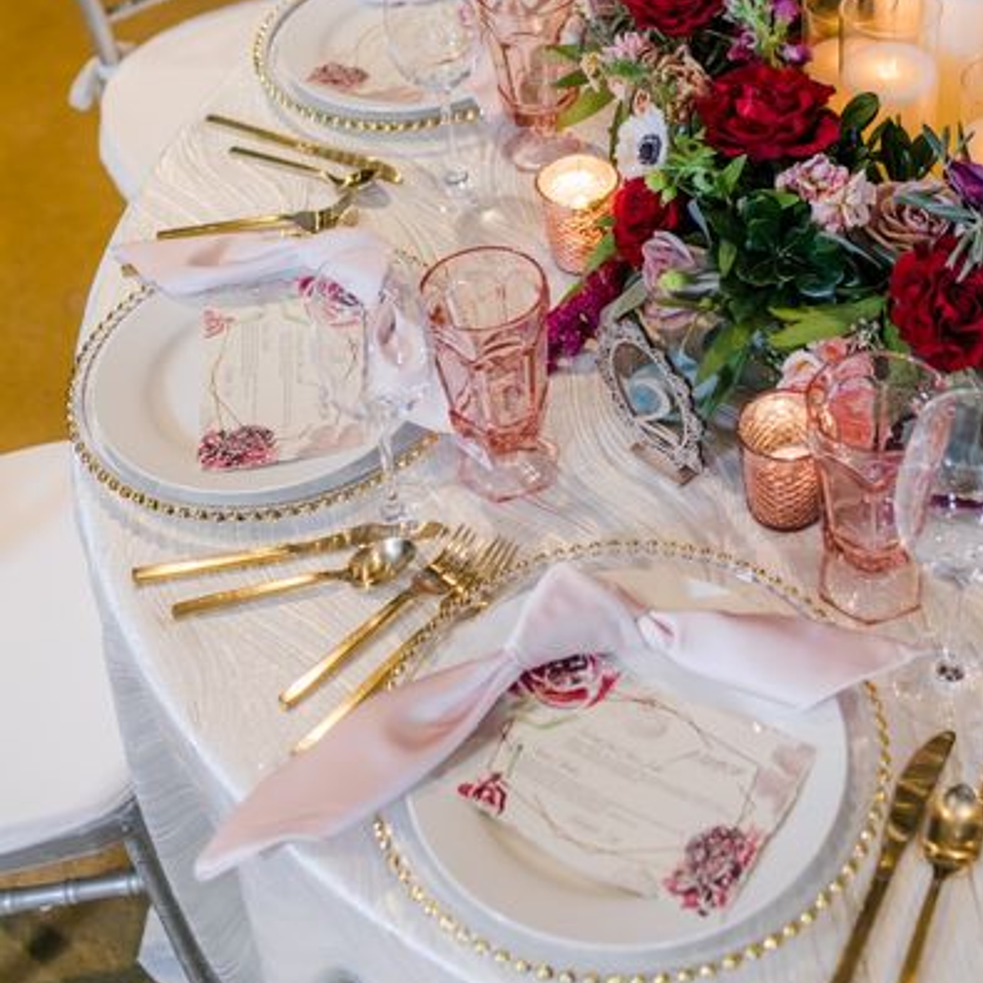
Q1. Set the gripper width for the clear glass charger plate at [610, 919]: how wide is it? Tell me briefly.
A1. Best guess: 0.29 meters.

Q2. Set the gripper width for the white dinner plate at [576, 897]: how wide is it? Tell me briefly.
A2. Best guess: 0.25 meters.

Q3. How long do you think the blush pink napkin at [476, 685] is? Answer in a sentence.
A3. I'd say 0.45 meters.

